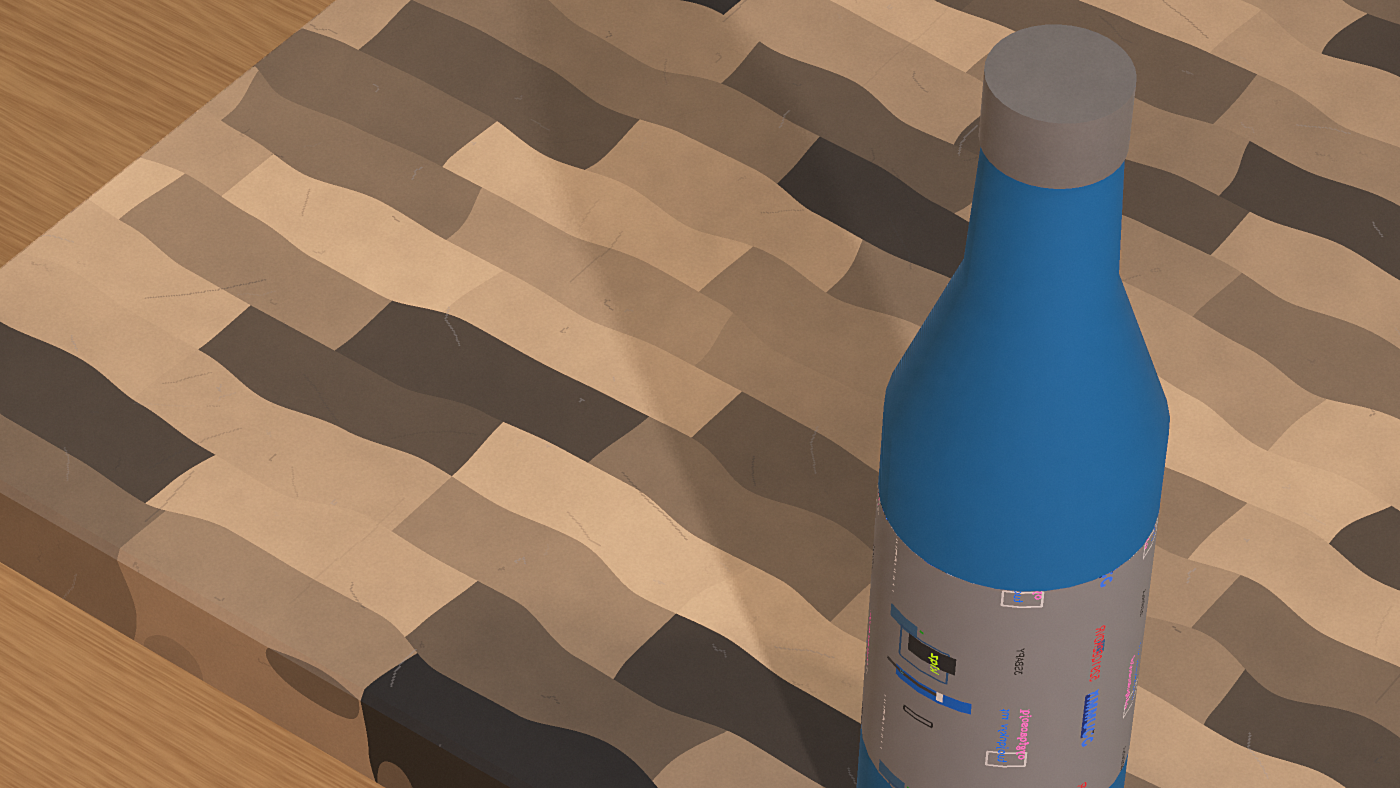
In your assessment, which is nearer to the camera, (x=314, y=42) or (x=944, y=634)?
(x=944, y=634)

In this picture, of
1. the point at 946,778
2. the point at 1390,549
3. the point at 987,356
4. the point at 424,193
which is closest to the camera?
the point at 987,356

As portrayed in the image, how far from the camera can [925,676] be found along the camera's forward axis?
3.512 ft

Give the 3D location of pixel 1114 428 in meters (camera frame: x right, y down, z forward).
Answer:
(0.085, 0.007, 1.025)

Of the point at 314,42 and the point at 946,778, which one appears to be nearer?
the point at 946,778

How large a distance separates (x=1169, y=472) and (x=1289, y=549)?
0.123 feet

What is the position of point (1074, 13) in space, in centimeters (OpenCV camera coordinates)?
(10.2, -10.3, 135.8)

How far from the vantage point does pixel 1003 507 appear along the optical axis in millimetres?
1027

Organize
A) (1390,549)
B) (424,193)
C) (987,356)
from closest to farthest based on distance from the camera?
1. (987,356)
2. (1390,549)
3. (424,193)

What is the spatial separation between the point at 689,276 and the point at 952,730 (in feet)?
0.766

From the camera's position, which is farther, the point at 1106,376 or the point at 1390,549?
the point at 1390,549

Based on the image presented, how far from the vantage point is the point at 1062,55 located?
987 mm

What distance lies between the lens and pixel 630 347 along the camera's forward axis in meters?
1.259

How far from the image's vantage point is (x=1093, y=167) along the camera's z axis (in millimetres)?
983

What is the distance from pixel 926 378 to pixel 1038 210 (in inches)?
2.20

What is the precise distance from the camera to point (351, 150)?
131.0 centimetres

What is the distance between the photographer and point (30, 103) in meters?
2.276

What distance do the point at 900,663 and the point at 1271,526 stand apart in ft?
0.575

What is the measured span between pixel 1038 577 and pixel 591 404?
0.229 meters

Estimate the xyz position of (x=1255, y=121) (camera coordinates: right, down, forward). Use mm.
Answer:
(147, -72, 1328)

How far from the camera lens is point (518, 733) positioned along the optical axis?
3.822ft

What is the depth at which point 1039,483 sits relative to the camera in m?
1.024

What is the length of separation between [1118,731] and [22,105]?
1264mm
